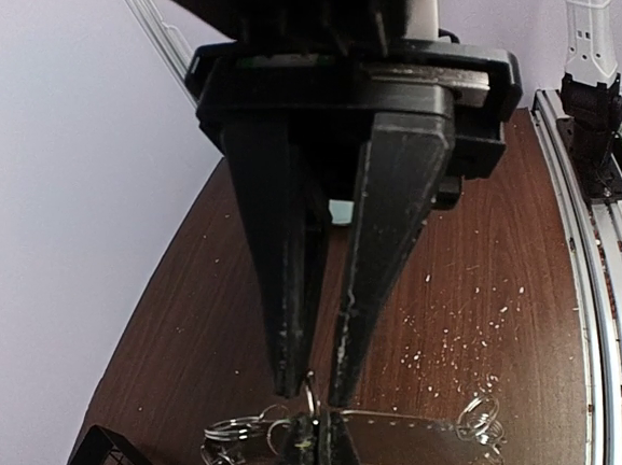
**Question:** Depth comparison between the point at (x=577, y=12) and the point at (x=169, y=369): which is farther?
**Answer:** point at (x=169, y=369)

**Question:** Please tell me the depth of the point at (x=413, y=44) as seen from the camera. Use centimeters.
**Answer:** 9.1

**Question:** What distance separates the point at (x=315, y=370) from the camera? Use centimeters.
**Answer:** 39.9

